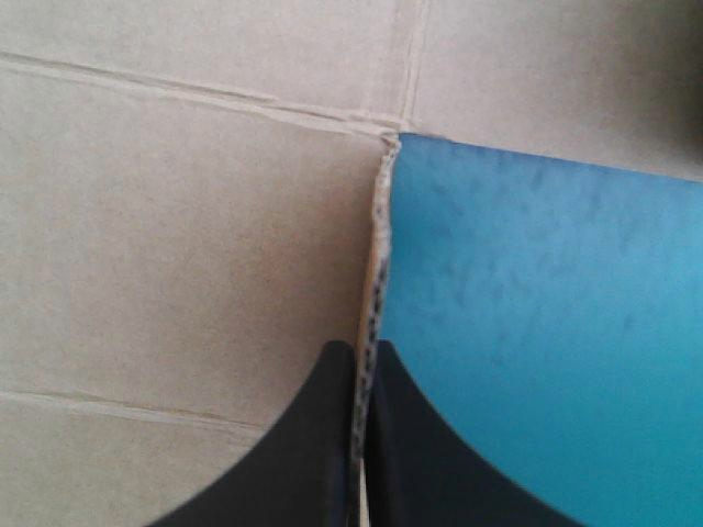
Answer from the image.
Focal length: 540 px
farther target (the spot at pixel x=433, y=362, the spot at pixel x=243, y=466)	The spot at pixel x=433, y=362.
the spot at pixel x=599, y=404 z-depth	0.179 m.
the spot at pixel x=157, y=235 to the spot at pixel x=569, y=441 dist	0.149 m.
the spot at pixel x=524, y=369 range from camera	0.174 m.
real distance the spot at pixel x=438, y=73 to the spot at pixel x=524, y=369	0.096 m.
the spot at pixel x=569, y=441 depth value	0.182 m.
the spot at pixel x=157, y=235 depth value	0.163 m.
